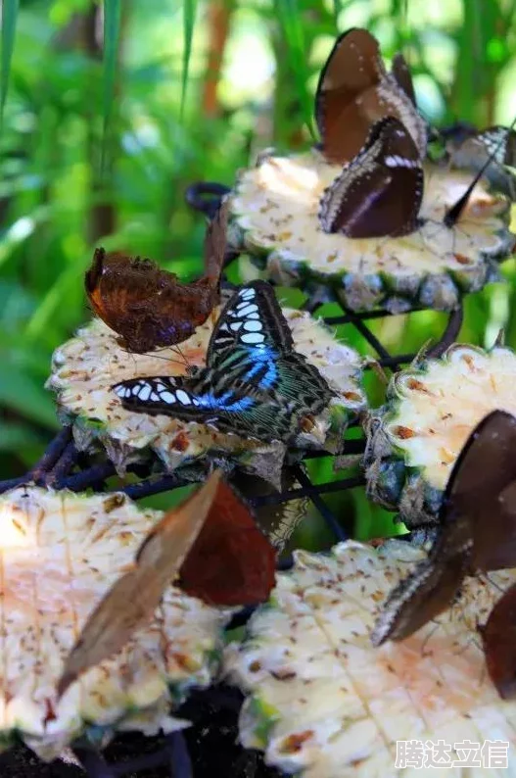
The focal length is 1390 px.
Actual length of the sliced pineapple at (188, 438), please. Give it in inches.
4.6 inches

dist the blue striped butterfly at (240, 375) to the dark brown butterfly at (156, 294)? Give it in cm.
4.8 centimeters

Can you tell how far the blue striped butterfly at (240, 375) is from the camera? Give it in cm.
48.5 centimeters

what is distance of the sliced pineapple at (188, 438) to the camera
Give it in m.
0.491 meters

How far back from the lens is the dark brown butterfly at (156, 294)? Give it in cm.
50.7 centimeters

